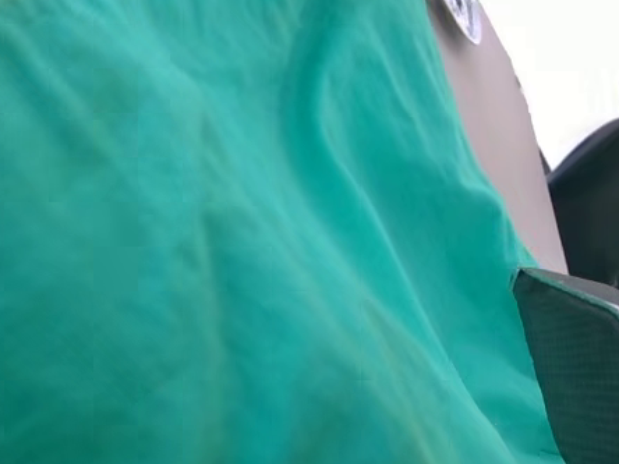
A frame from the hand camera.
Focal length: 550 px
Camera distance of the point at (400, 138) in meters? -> about 0.216 meters
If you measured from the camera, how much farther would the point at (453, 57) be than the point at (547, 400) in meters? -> about 0.350 meters
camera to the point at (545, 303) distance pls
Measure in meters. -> about 0.092 meters
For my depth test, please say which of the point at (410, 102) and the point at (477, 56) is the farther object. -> the point at (477, 56)
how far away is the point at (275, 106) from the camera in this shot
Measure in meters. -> about 0.164 meters
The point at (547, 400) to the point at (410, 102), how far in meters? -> about 0.157 meters
